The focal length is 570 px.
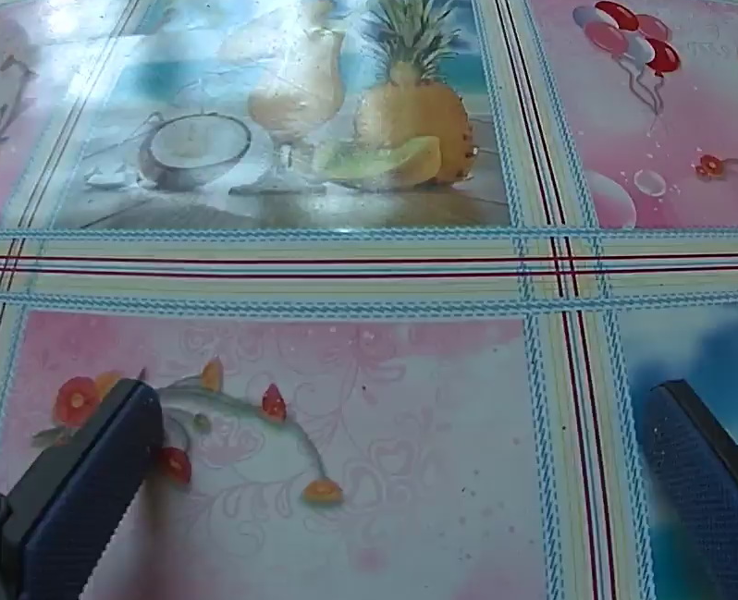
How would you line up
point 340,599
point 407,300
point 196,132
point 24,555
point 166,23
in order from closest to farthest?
point 24,555 → point 340,599 → point 407,300 → point 196,132 → point 166,23

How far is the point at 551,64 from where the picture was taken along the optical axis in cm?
16.3

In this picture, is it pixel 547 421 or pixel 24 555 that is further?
pixel 547 421

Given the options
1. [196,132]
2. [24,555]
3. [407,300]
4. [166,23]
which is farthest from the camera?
[166,23]

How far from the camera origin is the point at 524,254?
5.08 inches

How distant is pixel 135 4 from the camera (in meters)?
0.188

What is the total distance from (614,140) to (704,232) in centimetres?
3.8

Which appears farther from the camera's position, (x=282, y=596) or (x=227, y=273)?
(x=227, y=273)

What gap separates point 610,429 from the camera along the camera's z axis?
0.108m

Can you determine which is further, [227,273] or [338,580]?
[227,273]

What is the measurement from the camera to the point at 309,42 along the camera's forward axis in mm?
170

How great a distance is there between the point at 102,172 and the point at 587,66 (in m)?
0.153

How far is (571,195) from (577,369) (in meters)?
0.047

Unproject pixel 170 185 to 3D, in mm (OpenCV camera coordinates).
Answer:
(-53, -29, 143)

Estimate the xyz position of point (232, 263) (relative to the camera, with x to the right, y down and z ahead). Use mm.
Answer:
(-32, -8, 131)

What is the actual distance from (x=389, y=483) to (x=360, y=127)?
0.094 meters

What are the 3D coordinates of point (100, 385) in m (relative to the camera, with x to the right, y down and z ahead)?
(-0.060, 0.020, 0.117)

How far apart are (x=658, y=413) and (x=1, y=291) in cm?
15.8

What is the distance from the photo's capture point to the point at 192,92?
160mm

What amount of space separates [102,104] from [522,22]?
0.144 metres

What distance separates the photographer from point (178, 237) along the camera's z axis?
0.135m

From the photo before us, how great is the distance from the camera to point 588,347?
0.385ft

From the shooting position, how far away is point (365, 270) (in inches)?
5.08
